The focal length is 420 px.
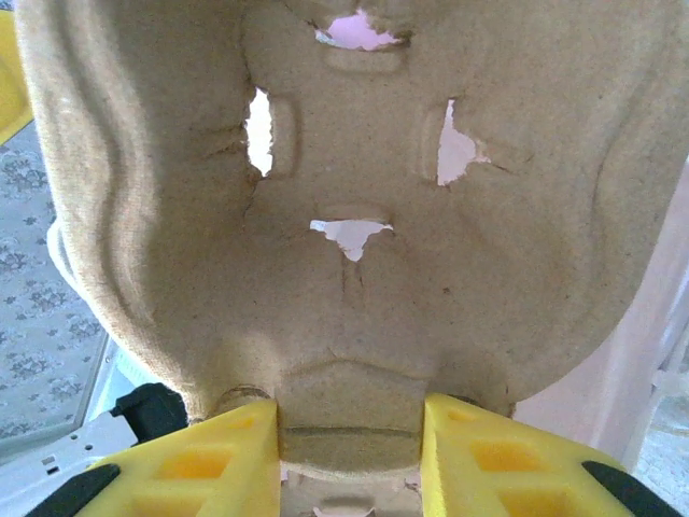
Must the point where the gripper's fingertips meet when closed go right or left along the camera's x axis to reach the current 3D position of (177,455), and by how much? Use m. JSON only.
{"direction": "left", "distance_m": 0.029}

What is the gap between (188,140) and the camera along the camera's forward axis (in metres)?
0.08

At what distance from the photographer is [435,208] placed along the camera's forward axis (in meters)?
0.11

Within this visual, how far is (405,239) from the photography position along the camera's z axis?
0.361 ft

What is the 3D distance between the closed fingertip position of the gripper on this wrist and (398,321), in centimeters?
2.4

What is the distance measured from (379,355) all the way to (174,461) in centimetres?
4.2

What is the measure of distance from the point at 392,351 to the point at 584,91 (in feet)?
0.20

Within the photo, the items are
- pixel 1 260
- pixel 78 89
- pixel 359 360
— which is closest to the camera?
pixel 78 89

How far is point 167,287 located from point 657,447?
0.38 metres

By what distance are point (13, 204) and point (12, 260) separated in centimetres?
7.8

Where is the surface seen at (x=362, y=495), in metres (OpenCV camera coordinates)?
(0.004, 0.059, 0.104)

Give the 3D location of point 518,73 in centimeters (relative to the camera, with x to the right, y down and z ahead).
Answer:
(3.5, -3.8, 8.5)

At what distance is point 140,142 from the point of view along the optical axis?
69 millimetres

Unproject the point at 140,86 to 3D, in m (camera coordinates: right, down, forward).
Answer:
(-0.033, -0.028, 0.067)

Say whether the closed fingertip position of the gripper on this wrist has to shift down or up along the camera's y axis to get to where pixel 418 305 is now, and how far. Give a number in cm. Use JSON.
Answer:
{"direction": "up", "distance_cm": 2.4}

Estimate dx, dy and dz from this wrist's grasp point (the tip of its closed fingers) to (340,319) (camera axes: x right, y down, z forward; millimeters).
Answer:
(-2, -22, 0)

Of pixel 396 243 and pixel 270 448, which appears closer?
pixel 270 448

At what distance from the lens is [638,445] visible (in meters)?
0.32

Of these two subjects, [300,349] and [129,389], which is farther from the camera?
[129,389]

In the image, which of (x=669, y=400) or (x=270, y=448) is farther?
(x=669, y=400)

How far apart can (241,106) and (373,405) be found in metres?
0.07

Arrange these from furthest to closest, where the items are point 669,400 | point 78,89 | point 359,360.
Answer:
point 669,400
point 359,360
point 78,89

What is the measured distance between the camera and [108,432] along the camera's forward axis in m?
0.39

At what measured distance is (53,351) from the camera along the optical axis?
2.125ft

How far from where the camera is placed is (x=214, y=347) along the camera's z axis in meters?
0.09

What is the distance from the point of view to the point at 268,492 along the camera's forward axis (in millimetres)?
75

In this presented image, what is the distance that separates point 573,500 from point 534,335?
0.126 feet
